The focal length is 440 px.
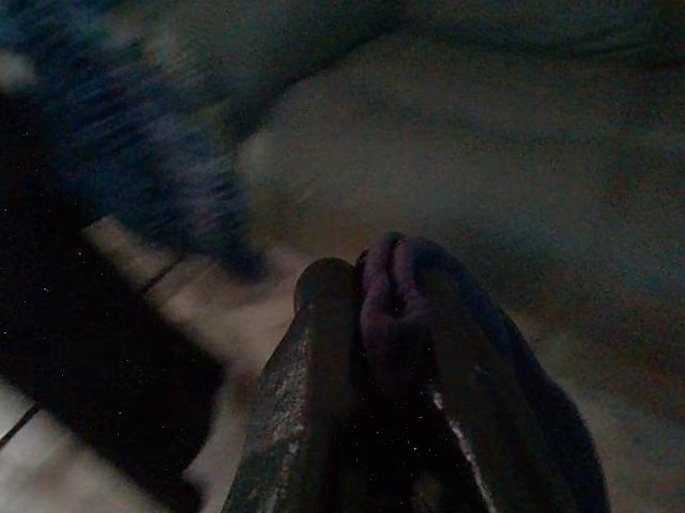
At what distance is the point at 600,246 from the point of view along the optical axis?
0.484 m

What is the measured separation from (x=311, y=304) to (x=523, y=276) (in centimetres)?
50.2

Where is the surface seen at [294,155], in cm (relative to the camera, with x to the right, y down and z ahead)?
(-7.9, -15.3, 65.9)

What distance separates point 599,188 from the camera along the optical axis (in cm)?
51.9

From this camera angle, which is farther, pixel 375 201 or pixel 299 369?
pixel 375 201

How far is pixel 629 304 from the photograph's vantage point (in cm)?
47.9

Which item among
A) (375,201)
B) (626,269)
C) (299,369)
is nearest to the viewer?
(299,369)

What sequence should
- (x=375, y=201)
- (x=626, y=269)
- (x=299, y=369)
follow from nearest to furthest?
(x=299, y=369), (x=626, y=269), (x=375, y=201)

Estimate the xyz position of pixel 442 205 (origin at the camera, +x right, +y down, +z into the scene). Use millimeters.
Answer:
(121, -64, 553)

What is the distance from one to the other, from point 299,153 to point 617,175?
16.77 inches

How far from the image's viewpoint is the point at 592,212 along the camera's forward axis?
501mm

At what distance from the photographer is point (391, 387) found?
0.209 ft

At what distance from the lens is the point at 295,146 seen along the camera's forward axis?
66.4 cm

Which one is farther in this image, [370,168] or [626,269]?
[370,168]

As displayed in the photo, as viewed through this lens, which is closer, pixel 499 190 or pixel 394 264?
pixel 394 264

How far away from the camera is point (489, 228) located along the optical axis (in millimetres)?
529

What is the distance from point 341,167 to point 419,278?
55.8cm

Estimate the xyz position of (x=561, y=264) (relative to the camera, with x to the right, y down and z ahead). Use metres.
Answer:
(0.246, 0.009, 0.499)

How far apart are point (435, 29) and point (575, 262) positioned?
23.05 inches

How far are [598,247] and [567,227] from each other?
0.039 meters

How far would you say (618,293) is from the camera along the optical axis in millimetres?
480

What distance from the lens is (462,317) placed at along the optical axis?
6.8cm

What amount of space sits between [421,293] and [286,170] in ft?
2.025
